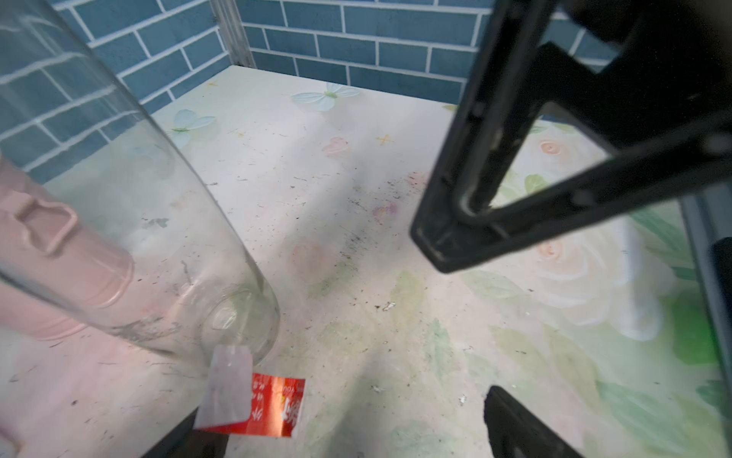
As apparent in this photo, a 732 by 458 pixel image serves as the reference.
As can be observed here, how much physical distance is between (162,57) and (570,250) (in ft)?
2.17

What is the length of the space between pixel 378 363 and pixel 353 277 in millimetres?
71

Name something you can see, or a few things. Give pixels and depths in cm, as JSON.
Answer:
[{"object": "curled red label strip", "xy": [257, 405], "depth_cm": 8.5}]

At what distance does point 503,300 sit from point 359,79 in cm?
45.0

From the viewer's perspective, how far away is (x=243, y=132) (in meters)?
0.38

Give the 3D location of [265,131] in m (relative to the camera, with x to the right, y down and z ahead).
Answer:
(-0.137, -0.156, 0.377)

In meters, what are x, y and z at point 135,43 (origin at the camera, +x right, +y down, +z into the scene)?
(-0.358, -0.306, 0.413)

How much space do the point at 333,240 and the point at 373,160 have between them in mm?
126

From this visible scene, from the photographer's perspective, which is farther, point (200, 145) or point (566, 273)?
point (200, 145)

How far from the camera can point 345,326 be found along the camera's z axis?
206 mm

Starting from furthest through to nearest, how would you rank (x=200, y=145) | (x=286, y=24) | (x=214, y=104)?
(x=286, y=24) → (x=214, y=104) → (x=200, y=145)

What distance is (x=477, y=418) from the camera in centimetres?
16.8

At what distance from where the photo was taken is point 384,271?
232 mm

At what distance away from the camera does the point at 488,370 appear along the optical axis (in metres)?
0.18

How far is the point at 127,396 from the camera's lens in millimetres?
185

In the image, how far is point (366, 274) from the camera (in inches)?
9.10

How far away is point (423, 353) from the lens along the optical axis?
0.19m

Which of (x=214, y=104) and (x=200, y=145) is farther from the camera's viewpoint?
(x=214, y=104)
